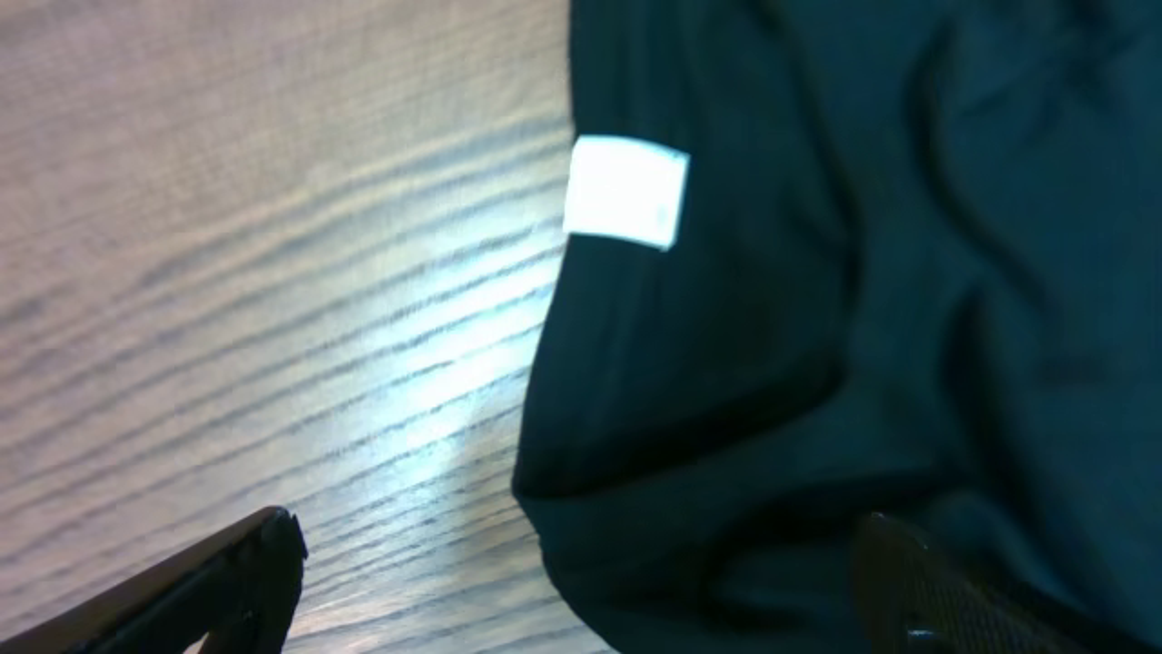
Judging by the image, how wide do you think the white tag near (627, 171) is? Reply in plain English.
33 mm or so.

